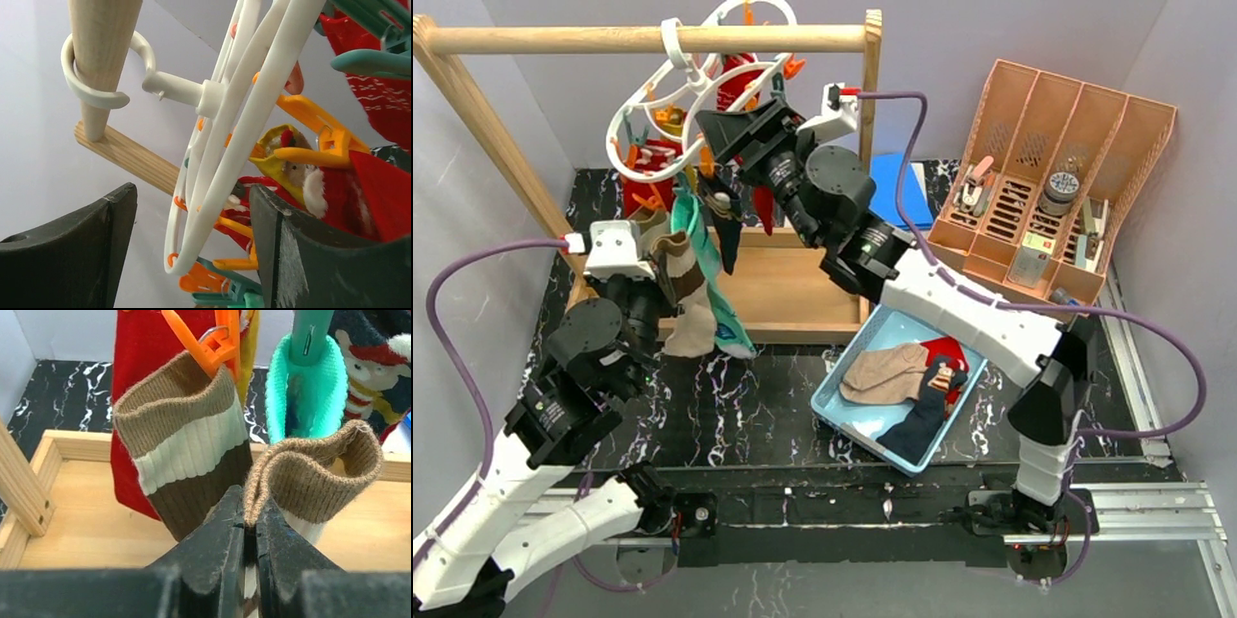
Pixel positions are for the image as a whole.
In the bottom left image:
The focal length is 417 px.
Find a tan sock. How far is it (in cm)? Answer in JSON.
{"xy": [318, 475], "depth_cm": 12.2}
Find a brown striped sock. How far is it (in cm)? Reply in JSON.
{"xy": [183, 440], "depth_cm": 15.2}
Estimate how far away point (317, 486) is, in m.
0.125
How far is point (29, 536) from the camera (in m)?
0.520
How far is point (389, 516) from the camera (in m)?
0.576
